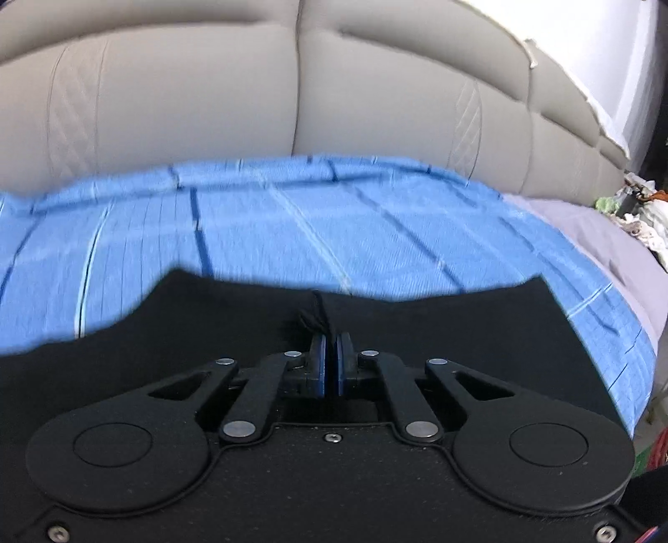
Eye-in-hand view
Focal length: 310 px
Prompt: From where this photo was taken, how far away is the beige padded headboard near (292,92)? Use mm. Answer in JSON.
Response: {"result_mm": 417}

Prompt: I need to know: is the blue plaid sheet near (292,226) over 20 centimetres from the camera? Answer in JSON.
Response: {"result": true}

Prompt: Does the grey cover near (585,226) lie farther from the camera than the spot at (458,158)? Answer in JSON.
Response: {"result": true}

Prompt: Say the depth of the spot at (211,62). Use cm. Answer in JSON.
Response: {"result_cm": 34.0}

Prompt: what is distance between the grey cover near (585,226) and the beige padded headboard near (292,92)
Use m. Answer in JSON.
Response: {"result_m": 0.834}

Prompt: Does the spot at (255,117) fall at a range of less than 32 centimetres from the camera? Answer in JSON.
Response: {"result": false}

